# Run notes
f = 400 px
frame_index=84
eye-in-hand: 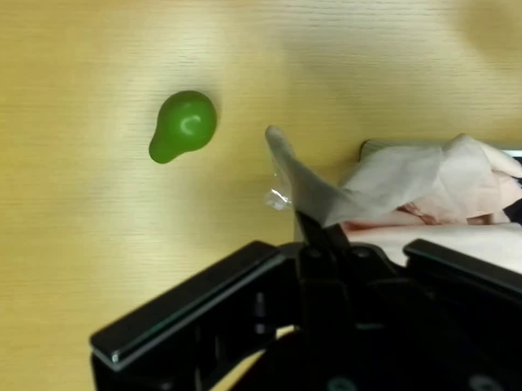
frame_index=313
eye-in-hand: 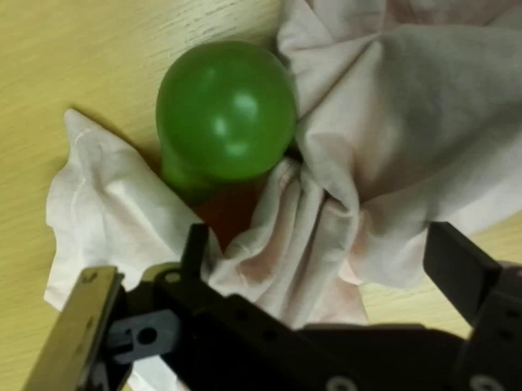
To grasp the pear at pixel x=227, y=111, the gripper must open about 6.2 centimeters.
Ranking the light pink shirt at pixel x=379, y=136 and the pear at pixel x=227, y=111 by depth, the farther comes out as the light pink shirt.
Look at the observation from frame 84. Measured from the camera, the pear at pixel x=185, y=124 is 42.0 centimeters away.
